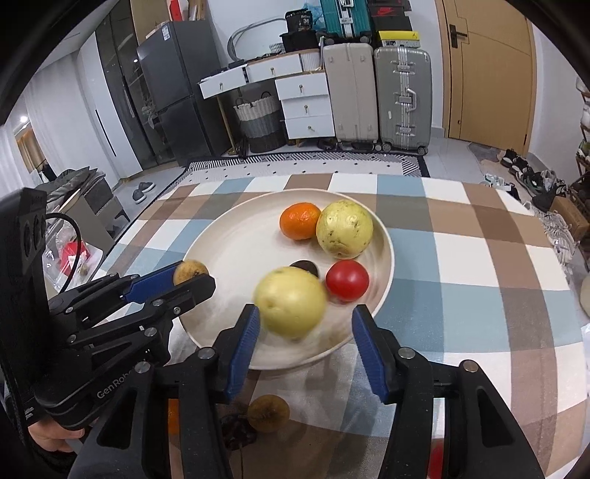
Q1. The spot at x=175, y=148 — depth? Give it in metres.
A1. about 2.080 m

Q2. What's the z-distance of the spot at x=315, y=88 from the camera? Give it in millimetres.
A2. about 1429 mm

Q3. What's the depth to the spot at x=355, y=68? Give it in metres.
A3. about 1.224 m

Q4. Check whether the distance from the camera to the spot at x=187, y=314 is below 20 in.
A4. yes

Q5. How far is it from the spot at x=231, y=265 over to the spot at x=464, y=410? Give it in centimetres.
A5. about 24.7 cm

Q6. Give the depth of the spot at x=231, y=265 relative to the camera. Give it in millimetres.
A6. about 249 mm

